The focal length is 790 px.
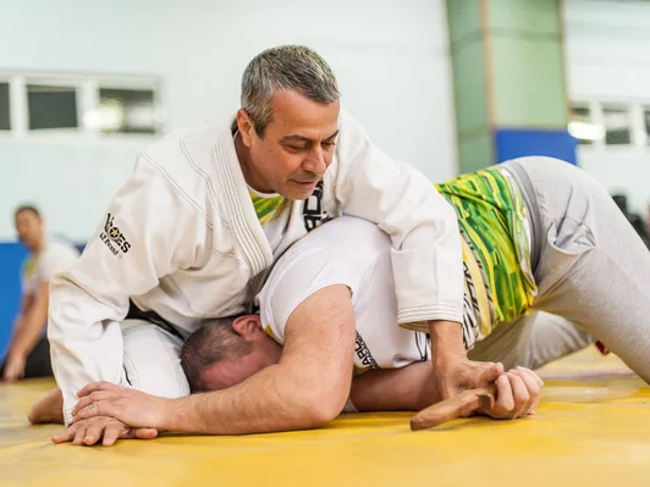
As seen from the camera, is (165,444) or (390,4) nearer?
(165,444)

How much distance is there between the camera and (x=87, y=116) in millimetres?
7224

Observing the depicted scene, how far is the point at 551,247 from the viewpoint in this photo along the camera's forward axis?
201 centimetres

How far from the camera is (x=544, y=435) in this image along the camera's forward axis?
1379 mm

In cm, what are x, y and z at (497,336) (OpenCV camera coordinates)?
(52, 28, 238)

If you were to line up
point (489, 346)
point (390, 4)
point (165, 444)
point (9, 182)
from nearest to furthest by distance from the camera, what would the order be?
1. point (165, 444)
2. point (489, 346)
3. point (9, 182)
4. point (390, 4)

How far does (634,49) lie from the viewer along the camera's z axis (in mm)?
9136

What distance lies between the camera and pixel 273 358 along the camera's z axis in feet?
6.08

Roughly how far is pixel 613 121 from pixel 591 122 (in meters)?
0.32

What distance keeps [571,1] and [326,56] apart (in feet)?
9.54

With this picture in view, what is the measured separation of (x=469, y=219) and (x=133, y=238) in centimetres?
85

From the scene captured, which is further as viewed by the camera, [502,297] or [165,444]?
[502,297]

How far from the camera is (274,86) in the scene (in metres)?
1.76

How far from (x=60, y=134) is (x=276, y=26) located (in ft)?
7.63

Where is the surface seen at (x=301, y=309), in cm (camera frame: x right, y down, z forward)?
(-5, 14, 172)

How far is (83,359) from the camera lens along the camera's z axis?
178 cm

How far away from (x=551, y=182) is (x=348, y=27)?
6.21 metres

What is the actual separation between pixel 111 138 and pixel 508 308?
5.86 meters

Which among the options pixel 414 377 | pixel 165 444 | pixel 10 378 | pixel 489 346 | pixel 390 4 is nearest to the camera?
pixel 165 444

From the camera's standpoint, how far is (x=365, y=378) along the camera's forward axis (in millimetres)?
1973

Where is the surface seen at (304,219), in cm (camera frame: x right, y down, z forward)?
(-5, -6, 209)

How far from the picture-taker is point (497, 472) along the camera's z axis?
44.5 inches
